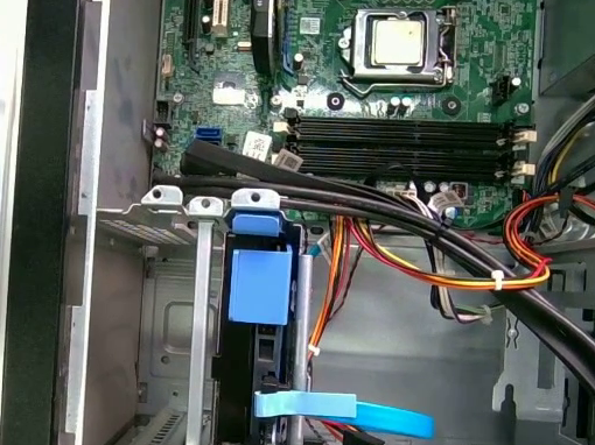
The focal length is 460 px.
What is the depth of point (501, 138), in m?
0.289
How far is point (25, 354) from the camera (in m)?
0.155
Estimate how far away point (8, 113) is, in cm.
34.1
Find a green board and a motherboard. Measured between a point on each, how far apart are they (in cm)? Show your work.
Green board: at (496, 25), depth ≈ 29.8 cm
Motherboard: at (333, 86), depth ≈ 30.5 cm
Offset across the image ≈ 11.2 cm
Depth offset = 30.5 - 29.8 = 0.7 cm
Distance = √(offset across the image² + depth offset²) = √(11.2² + 0.7²) = 11.2 cm
